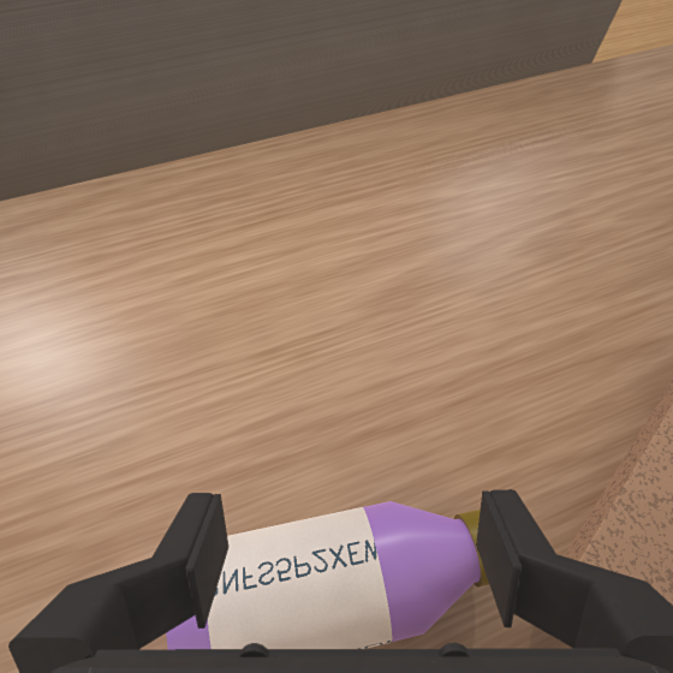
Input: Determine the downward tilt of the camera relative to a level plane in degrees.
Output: 60 degrees
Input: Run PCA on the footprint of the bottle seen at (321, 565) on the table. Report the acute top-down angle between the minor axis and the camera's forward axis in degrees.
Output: 11 degrees
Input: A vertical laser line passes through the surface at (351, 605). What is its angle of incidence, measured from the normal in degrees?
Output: 22 degrees
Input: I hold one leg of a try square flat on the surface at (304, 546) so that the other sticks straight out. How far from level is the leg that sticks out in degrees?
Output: 59 degrees
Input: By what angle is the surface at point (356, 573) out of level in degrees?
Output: 1 degree
